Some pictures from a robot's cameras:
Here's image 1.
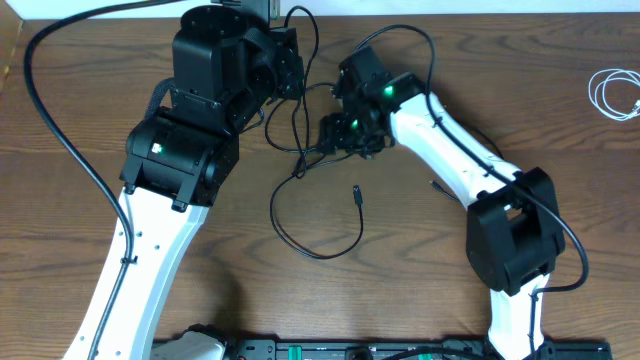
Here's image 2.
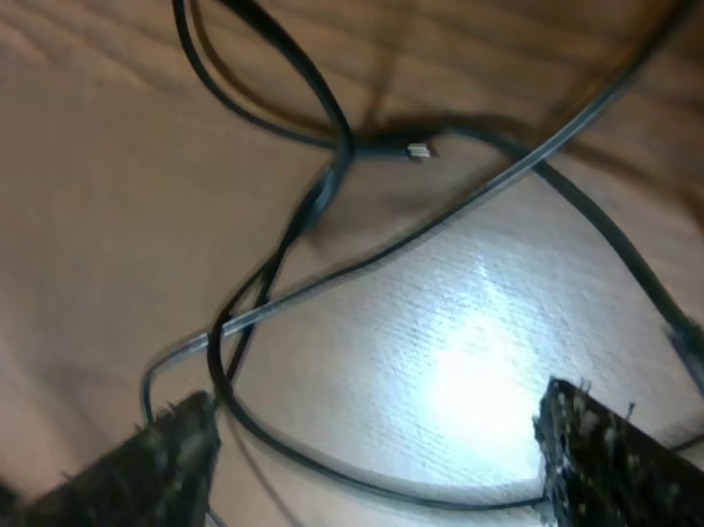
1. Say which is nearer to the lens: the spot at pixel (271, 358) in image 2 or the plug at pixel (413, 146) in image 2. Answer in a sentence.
Weighing the spot at pixel (271, 358) in image 2 against the plug at pixel (413, 146) in image 2 for camera distance, the nearer is the plug at pixel (413, 146) in image 2.
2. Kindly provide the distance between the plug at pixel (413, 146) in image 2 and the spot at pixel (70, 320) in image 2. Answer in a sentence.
The estimated distance from the spot at pixel (70, 320) in image 2 to the plug at pixel (413, 146) in image 2 is 26.2 cm.
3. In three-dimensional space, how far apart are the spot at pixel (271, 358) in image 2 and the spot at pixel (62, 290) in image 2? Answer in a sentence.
From the spot at pixel (271, 358) in image 2 to the spot at pixel (62, 290) in image 2 it is 16.4 cm.
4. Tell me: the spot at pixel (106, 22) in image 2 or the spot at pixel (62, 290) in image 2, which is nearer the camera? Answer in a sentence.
Of the two, the spot at pixel (106, 22) in image 2 and the spot at pixel (62, 290) in image 2, the one nearest the camera is the spot at pixel (106, 22) in image 2.
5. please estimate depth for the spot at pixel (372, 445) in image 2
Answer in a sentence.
From the lens, the spot at pixel (372, 445) in image 2 is about 22.2 cm away.
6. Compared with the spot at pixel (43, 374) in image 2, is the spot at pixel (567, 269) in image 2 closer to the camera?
Yep.
